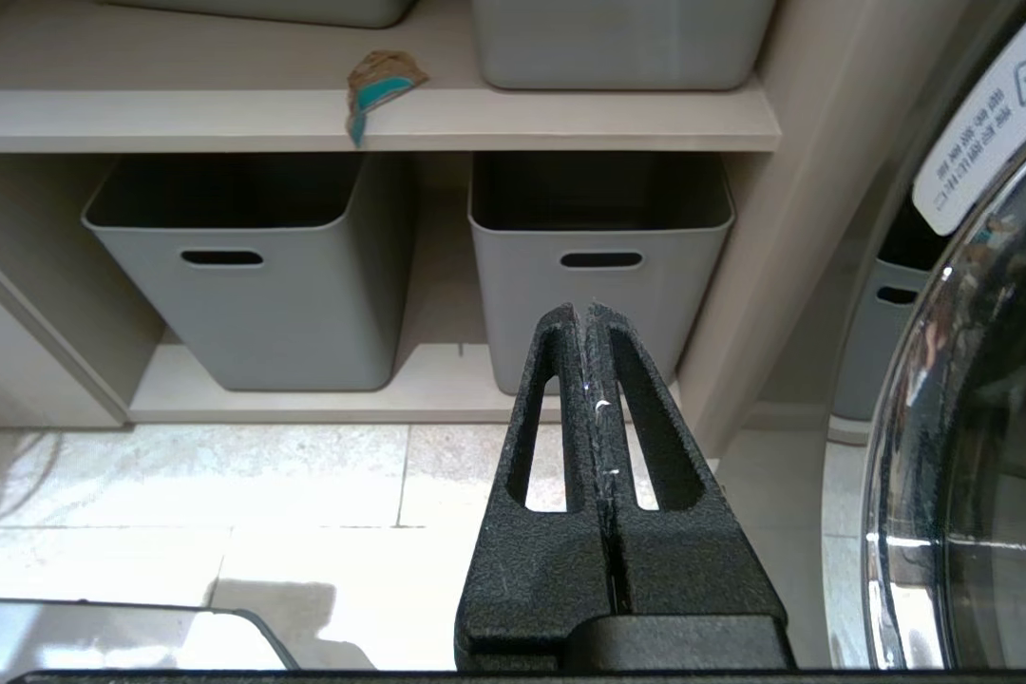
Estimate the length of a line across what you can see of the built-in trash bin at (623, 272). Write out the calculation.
Real size ≈ 23.4 cm
Edge pixels: (479, 272), (711, 272)
Size in the image = 711 - 479 = 232 px
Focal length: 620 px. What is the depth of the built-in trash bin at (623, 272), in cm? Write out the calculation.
Depth = focal length * real size / size in the image = 620 * 23.4 / 232 = 62.5 cm
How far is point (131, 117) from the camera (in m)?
0.501
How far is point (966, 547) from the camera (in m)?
0.320
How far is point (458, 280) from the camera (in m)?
0.951
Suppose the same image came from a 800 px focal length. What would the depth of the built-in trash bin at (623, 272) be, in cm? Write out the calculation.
Depth = focal length * real size / size in the image = 800 * 23.4 / 232 = 80.7 cm
